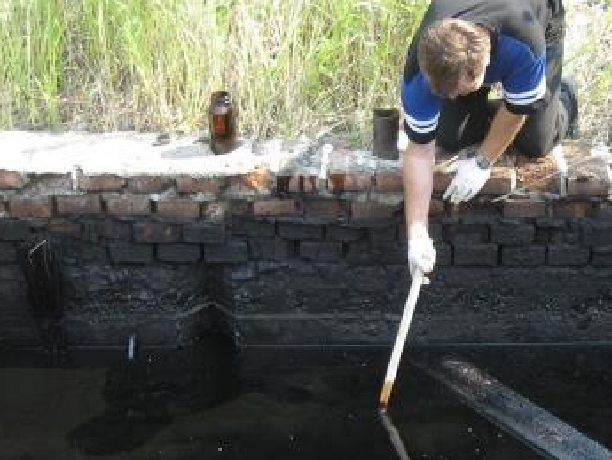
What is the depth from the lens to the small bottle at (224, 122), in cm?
413.7
